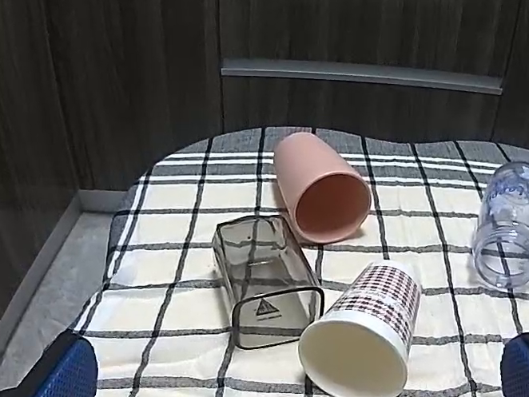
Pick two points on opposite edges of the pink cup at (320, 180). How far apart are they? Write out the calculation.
Real size ≈ 11.4 cm
Edge pixels: (303, 132), (341, 239)
Size in the image = sqrt((341 - 303)^2 + (239 - 132)^2) = 114 px
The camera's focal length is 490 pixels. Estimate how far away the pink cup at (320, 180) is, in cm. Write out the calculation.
Distance = focal length * real size / size in the image = 490 * 11.4 / 114 = 49.0 cm
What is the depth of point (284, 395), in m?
0.321
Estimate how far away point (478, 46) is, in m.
0.923
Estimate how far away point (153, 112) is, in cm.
104.5
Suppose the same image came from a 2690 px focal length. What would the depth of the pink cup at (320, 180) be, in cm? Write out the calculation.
Distance = focal length * real size / size in the image = 2690 * 11.4 / 114 = 269.0 cm
